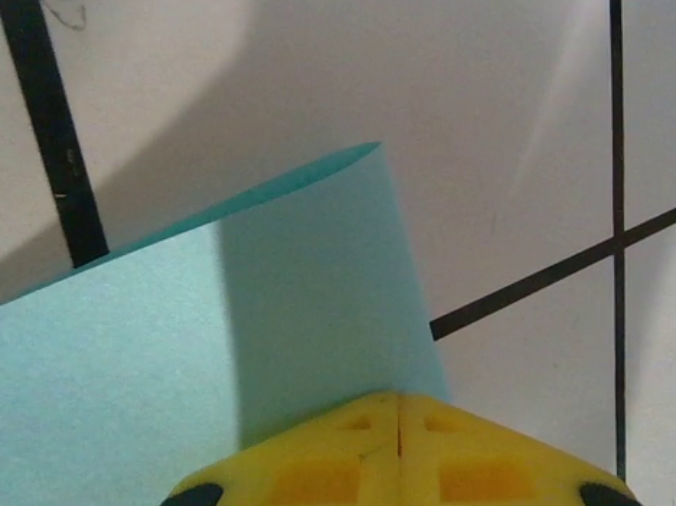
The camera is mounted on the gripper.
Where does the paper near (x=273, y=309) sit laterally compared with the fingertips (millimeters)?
Left by 16 millimeters
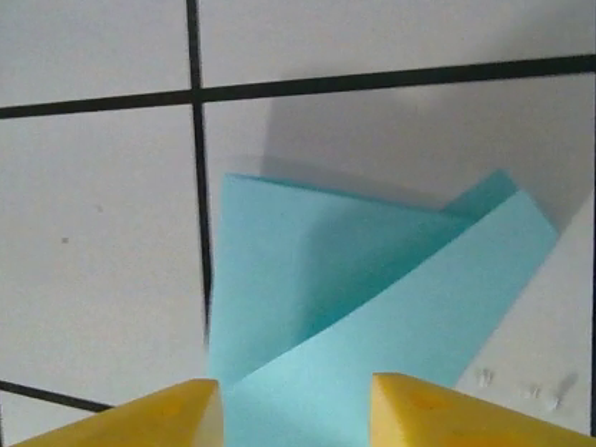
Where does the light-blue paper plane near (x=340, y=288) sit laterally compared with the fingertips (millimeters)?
Right by 13 millimeters
